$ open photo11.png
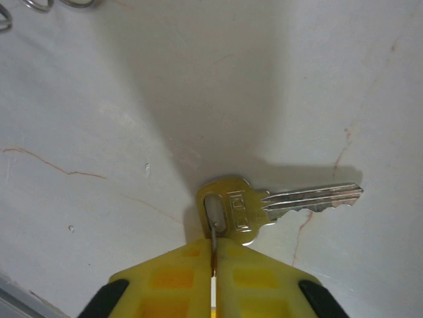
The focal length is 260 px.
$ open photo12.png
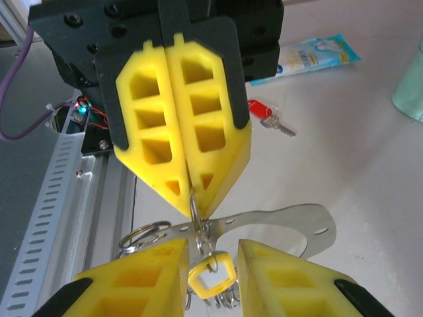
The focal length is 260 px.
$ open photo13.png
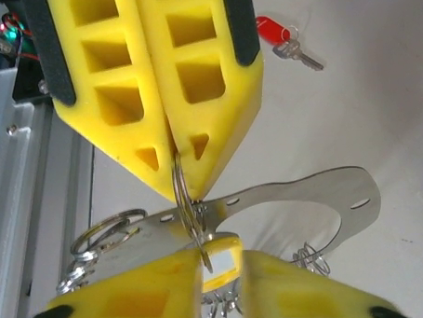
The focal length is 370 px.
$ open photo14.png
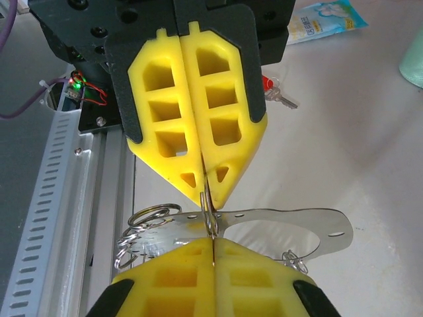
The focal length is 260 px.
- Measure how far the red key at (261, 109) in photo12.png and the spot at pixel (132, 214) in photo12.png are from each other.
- around 9.1 inches
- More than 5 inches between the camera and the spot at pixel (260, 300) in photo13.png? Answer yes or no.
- no
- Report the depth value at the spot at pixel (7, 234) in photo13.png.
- around 11.5 inches
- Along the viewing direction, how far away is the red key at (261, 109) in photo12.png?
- around 15.1 inches
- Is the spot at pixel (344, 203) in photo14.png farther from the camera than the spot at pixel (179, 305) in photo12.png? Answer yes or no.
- yes
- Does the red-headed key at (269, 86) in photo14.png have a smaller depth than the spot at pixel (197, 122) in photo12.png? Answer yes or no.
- no
